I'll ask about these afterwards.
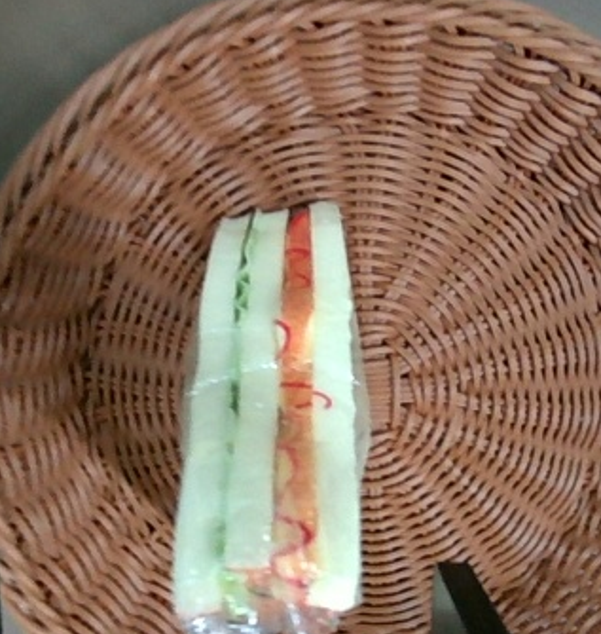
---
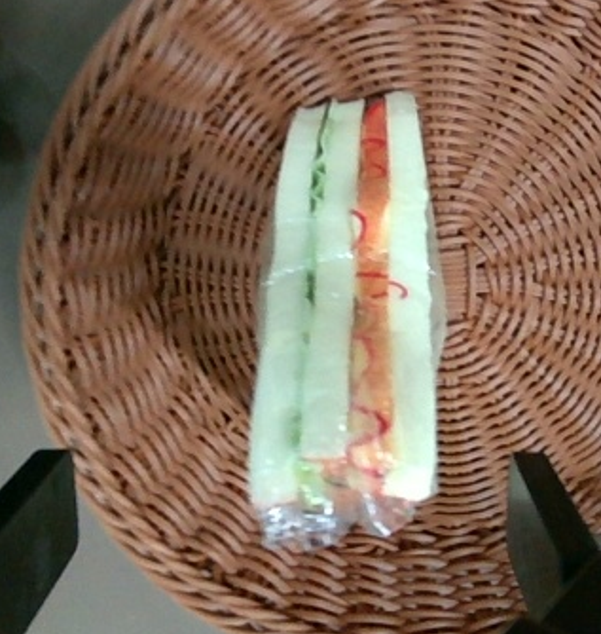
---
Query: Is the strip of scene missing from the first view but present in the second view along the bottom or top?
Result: Bottom.
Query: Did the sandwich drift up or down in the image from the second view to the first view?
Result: Down.
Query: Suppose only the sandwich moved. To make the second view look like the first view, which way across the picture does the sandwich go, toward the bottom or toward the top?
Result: Toward the bottom.
